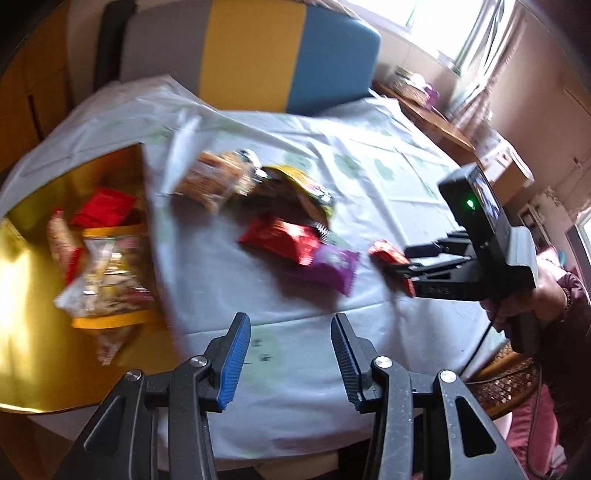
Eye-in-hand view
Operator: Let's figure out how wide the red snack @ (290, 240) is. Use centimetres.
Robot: 3.4 centimeters
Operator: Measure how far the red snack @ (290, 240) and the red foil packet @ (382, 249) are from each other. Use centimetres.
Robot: 12.7 centimeters
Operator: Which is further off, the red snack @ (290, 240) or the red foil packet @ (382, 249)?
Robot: the red foil packet
